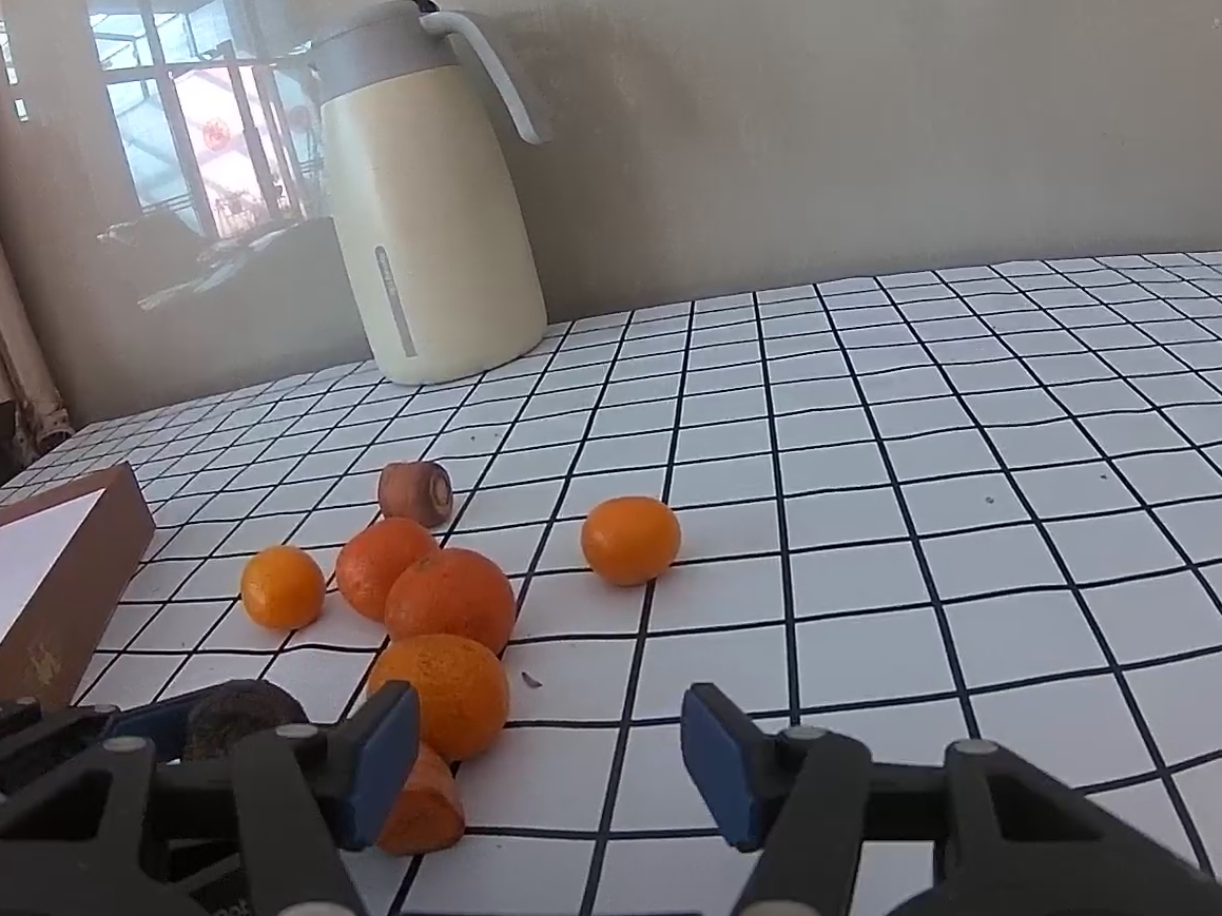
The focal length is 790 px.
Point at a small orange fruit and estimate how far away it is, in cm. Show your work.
Location: (632, 537)
Edge pixels: (581, 541), (680, 541)
Span in pixels = 680 - 581 = 99 px
Real span ~ 3.3 cm
Depth = focal length * real span / span in pixels = 790 * 3.3 / 99 = 26.3 cm
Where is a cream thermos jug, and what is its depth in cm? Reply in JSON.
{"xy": [421, 194], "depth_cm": 48.3}
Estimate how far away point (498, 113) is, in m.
0.55
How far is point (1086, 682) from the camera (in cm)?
17.2
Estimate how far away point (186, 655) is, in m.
0.30
